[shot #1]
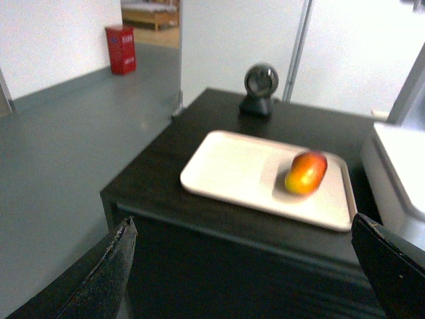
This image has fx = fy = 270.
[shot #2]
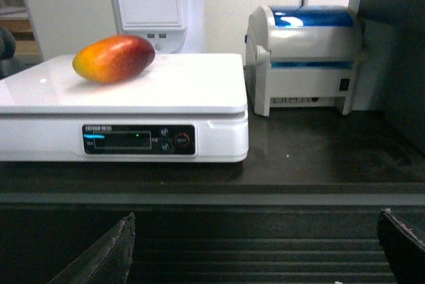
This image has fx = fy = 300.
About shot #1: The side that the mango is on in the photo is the right.
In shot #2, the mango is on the left.
